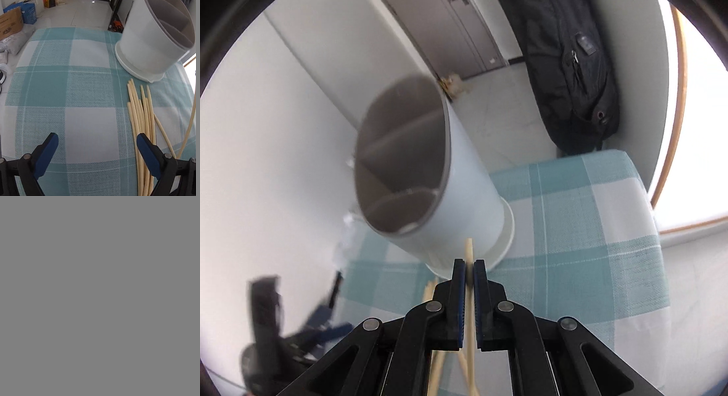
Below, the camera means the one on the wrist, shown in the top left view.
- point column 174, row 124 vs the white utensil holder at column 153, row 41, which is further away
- Point column 174, row 124 is further away.
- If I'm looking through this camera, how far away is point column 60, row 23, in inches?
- It's roughly 33.6 in from the lens.
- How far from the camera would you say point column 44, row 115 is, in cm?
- Point column 44, row 115 sits about 12.3 cm away.
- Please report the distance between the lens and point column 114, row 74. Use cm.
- Close to 17.2 cm.
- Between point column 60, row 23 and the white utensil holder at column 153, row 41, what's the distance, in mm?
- I'd say 1148 mm.
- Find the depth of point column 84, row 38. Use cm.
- Around 19.6 cm.
